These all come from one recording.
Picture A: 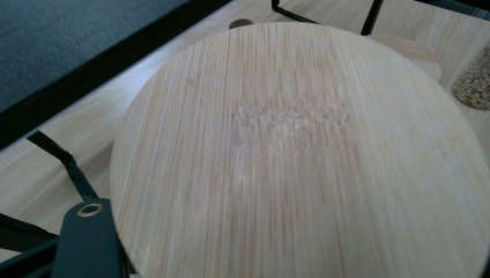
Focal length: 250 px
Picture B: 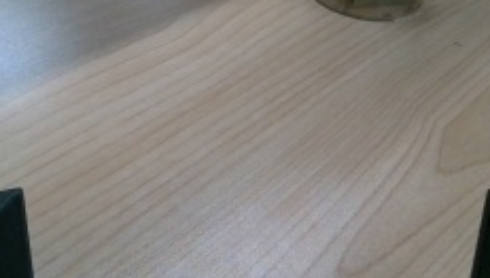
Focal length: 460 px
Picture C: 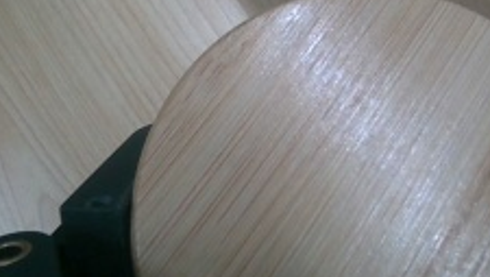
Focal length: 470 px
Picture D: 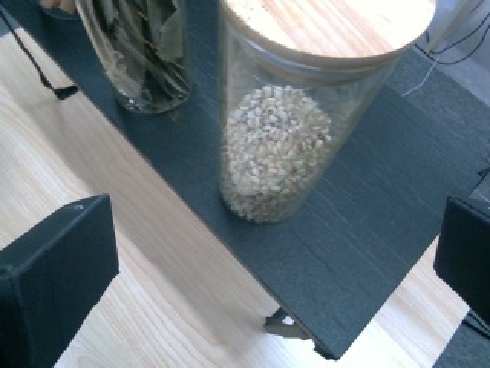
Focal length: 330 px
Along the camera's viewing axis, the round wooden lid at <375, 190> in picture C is 6.9 centimetres out.
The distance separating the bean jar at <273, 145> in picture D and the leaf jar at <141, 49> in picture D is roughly 12.3 centimetres.
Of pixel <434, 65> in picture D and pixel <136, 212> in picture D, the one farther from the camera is pixel <434, 65> in picture D.
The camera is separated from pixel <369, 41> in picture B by 25.5 centimetres.
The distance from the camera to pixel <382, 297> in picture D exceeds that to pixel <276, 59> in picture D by 11.8 centimetres.
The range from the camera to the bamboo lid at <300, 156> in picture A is 6.1 centimetres.
